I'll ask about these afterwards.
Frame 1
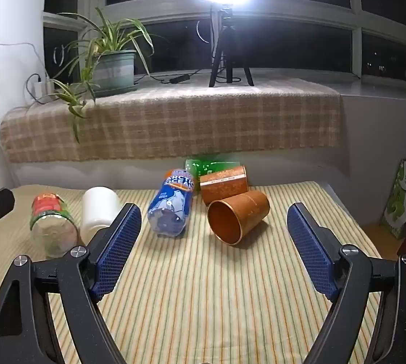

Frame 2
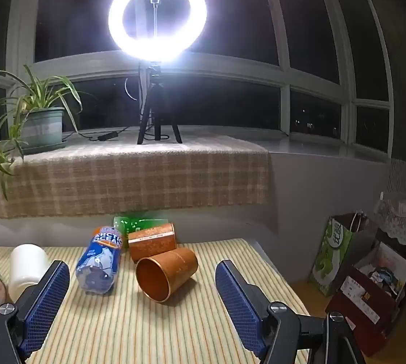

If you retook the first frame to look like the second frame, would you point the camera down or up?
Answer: Up.
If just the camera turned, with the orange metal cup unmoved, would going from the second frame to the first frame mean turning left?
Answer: Yes.
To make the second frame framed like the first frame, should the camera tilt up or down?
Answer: Down.
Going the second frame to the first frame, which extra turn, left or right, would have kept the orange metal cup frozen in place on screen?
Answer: Right.
